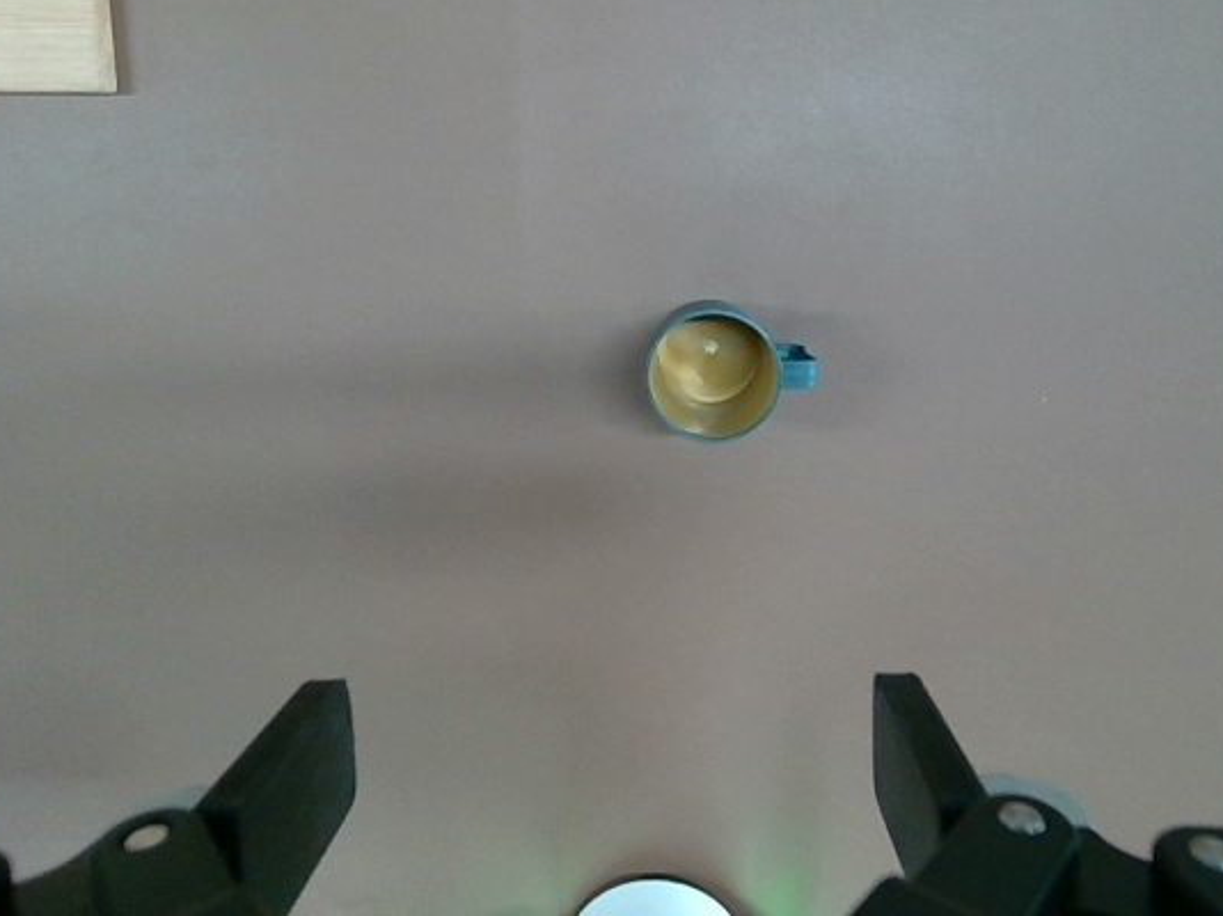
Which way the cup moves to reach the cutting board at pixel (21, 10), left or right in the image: left.
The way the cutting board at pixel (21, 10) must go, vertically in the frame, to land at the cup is down.
